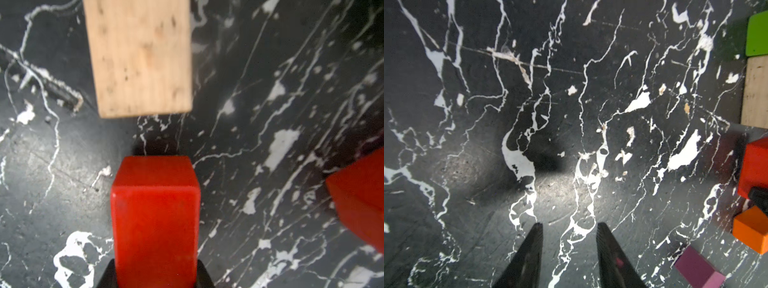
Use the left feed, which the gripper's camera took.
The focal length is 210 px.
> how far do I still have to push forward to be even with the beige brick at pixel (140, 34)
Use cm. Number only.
0.9
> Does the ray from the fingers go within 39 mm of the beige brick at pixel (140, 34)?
no
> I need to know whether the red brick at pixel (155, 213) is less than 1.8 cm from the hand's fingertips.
no
